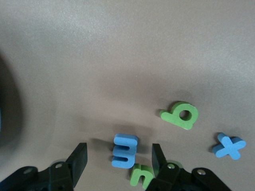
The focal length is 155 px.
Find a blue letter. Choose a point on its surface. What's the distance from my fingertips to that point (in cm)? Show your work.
Where the fingertips would meet: at (119, 155), depth ≈ 16.4 cm
Blue letter: at (125, 150), depth ≈ 15.9 cm
Forward = object depth - fingertip depth = 15.9 - 16.4 = -0.5 cm
Right of the fingertips ≈ 0.7 cm
Down from the fingertips ≈ -0.7 cm
Total distance = √(forward² + right² + down²) = √((-0.5)² + 0.7² + (-0.7)²) = 1.1 cm
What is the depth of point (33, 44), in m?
0.14
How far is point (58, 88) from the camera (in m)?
0.15
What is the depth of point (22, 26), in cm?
14.1
